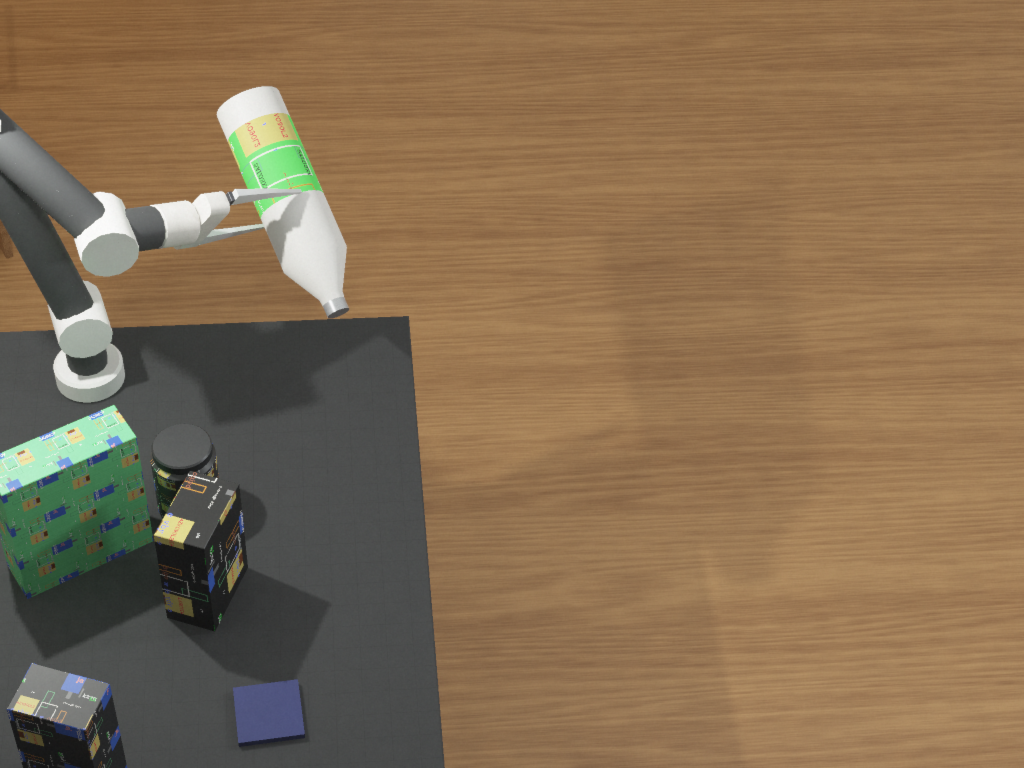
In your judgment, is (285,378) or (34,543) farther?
(285,378)

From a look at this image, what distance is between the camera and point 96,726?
200.3cm

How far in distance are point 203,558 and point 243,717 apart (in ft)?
0.627

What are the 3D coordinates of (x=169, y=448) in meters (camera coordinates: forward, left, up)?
(2.319, 0.419, -0.079)

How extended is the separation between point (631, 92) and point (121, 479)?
2022mm

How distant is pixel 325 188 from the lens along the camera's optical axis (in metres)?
3.760

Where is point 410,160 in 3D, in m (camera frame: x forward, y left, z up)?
(3.828, 0.205, 0.451)

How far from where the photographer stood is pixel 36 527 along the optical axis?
87.69 inches

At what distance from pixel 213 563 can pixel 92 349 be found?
40.9cm

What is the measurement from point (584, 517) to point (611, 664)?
300mm

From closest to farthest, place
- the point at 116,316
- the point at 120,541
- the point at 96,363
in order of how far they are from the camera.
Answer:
1. the point at 120,541
2. the point at 96,363
3. the point at 116,316

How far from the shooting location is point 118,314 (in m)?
3.501

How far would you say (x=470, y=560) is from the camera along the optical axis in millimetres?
3145

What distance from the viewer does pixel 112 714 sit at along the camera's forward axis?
204.4 centimetres

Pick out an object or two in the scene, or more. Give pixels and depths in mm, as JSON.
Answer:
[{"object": "tile", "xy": [268, 713], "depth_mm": 2196}]

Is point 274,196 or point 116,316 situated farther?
point 116,316

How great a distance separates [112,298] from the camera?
11.578 ft

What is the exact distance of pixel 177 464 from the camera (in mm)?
2302
